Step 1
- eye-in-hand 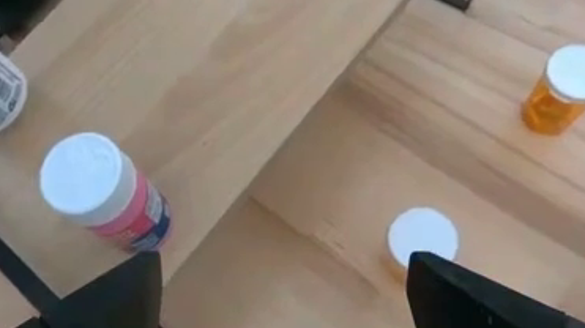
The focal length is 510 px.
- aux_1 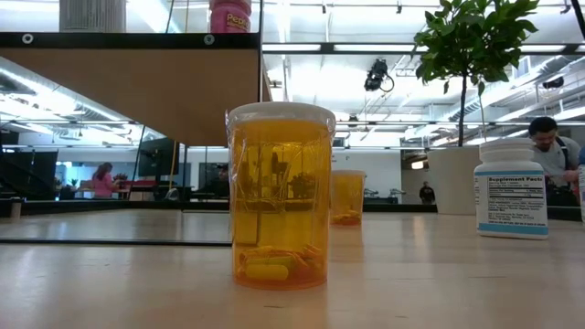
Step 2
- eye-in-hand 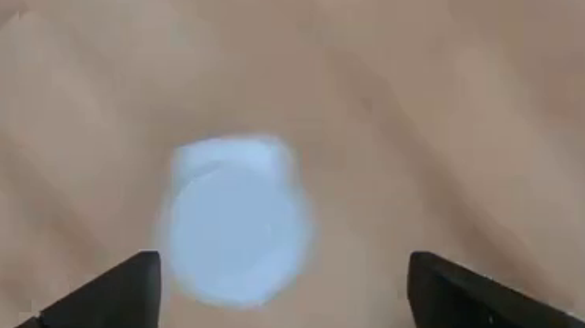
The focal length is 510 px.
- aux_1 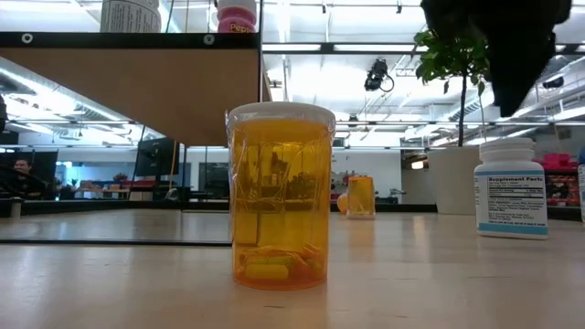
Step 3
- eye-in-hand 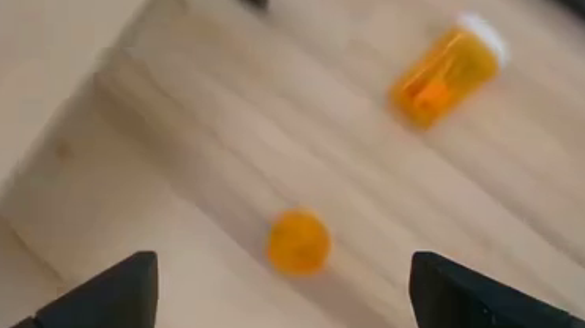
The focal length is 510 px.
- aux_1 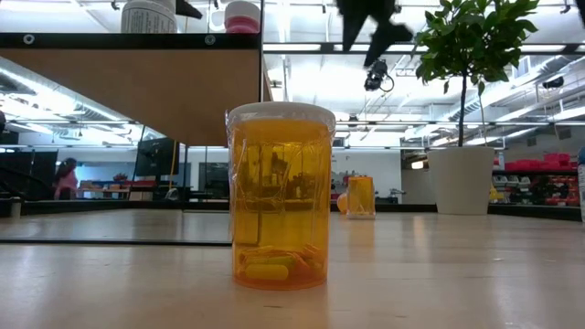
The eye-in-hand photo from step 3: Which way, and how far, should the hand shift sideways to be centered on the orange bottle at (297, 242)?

Roughly 2.3 cm right.

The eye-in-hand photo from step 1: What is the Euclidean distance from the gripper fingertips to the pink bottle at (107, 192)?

The pink bottle at (107, 192) is 12.8 cm away.

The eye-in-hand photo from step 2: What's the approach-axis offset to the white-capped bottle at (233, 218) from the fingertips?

Something like 3.1 cm.

